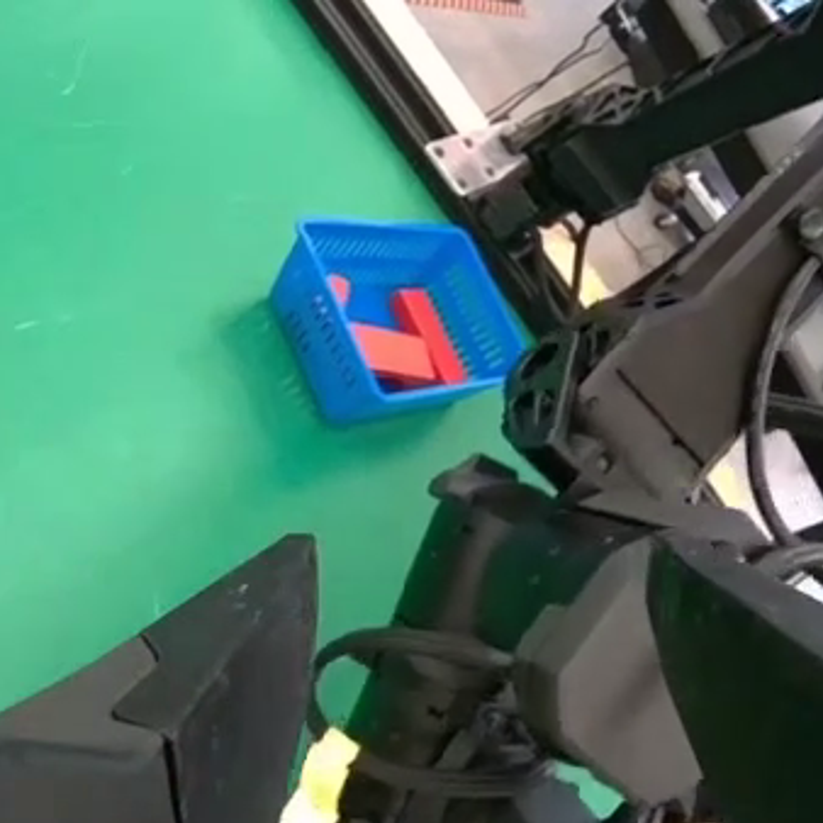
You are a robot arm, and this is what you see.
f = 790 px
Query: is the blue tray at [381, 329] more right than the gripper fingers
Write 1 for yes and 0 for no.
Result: 0
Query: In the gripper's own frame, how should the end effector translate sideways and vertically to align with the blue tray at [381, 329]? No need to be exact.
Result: Move 0.03 meters left and 0.04 meters down.
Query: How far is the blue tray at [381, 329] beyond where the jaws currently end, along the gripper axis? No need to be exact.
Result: About 0.37 meters along the axis.
